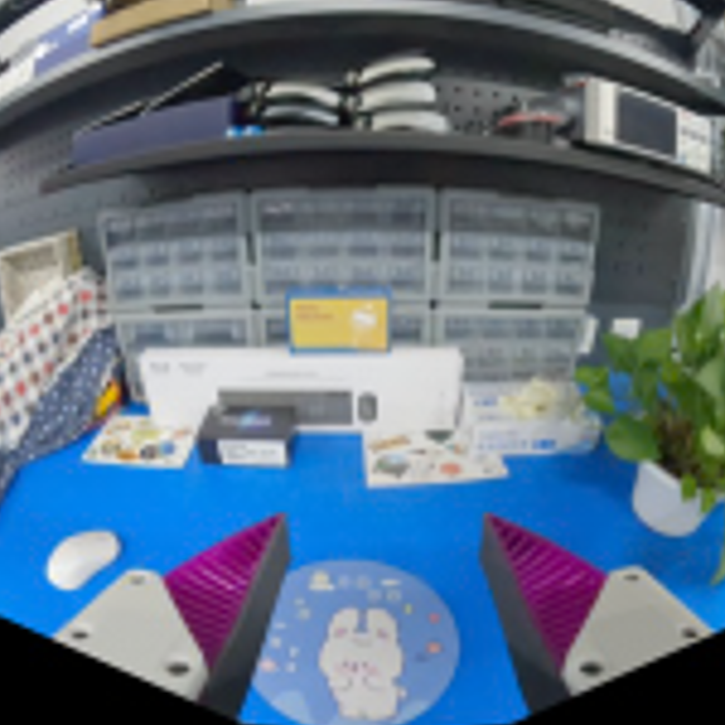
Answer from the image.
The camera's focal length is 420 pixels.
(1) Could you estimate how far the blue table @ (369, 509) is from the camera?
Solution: Estimated at 53.3cm.
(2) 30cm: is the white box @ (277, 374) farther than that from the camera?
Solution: yes
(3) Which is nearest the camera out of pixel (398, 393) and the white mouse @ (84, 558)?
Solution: The white mouse @ (84, 558) is nearer.
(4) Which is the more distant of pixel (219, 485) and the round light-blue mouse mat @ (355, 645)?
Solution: The more distant is pixel (219, 485).
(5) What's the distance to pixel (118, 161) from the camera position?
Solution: Somewhere near 43.4cm.
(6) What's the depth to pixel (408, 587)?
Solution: Around 41.3cm.
